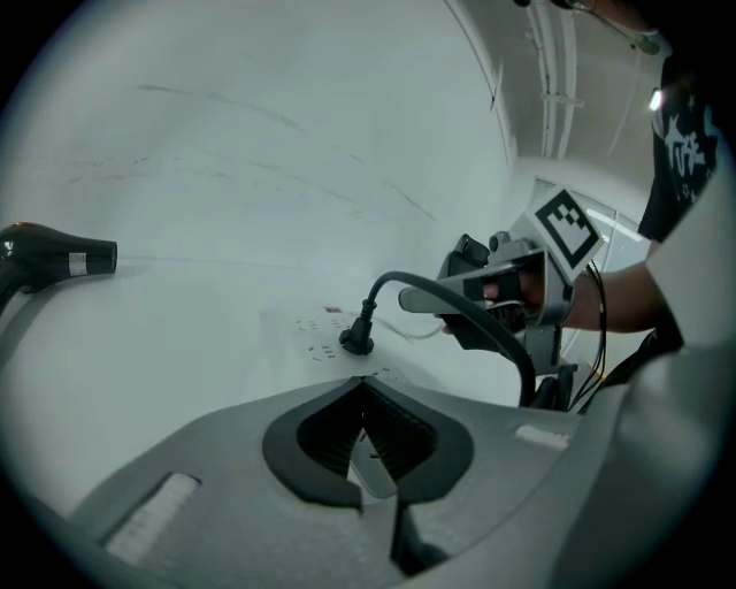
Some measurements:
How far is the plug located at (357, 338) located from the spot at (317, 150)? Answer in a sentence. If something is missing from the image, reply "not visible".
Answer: The direct distance between the plug located at (357, 338) and the spot at (317, 150) works out to 40.1 cm.
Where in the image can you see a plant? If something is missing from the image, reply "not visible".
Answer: not visible
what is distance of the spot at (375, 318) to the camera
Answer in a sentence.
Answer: The camera is separated from the spot at (375, 318) by 31.4 cm.
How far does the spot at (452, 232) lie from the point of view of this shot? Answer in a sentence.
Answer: From the lens, the spot at (452, 232) is about 93.9 cm away.
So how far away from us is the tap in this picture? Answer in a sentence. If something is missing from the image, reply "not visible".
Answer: not visible
